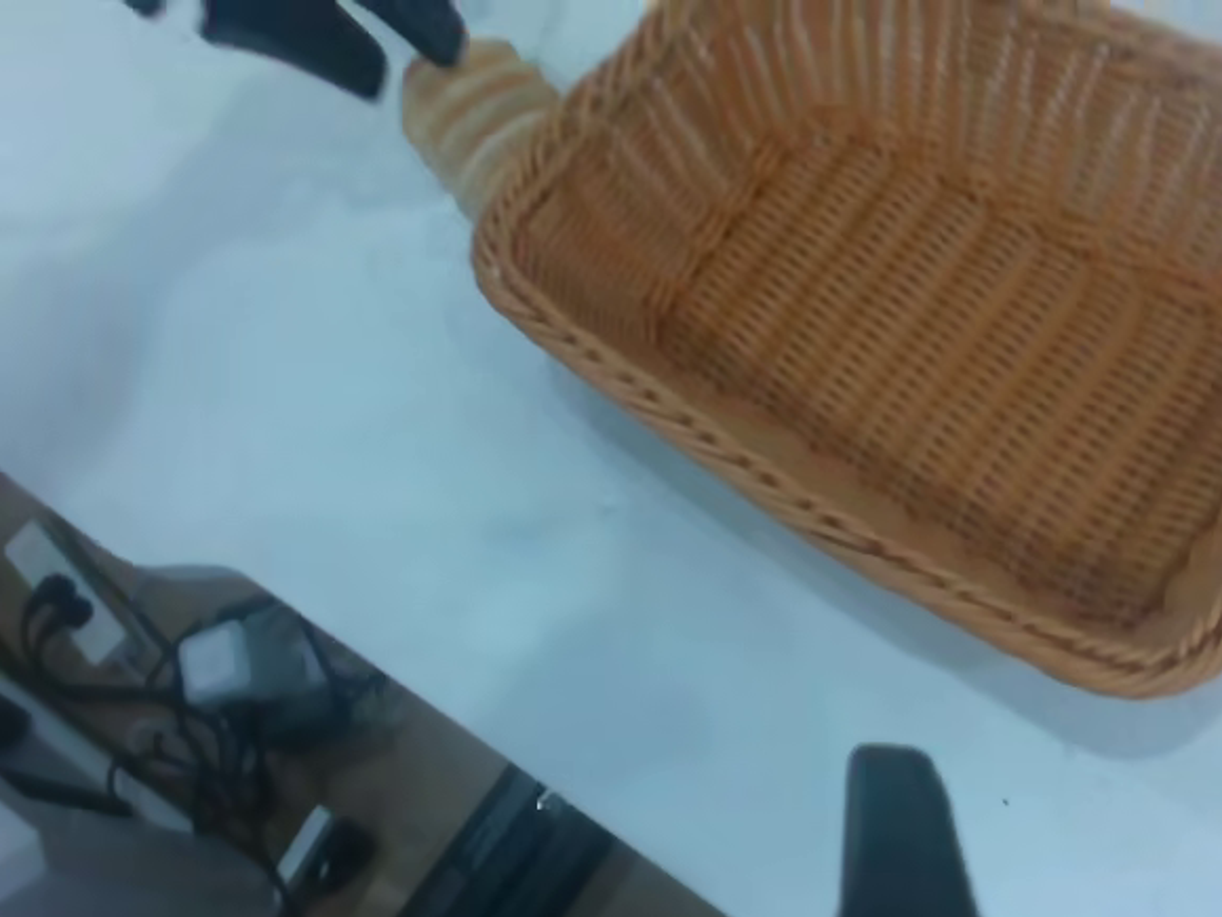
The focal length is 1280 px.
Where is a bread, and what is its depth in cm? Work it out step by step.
Position in the image: (475, 93)
Endpoints: (427, 166), (511, 47)
Size in pixels = sqrt((511 - 427)**2 + (166 - 47)**2) = 146 px
Real size ~ 6.3 cm
Depth = focal length * real size / size in pixels = 1280 * 6.3 / 146 = 55.2 cm
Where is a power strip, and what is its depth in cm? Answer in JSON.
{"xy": [70, 595], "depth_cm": 166.2}
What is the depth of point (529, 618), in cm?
50.4
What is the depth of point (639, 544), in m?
0.503
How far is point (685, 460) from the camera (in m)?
0.510
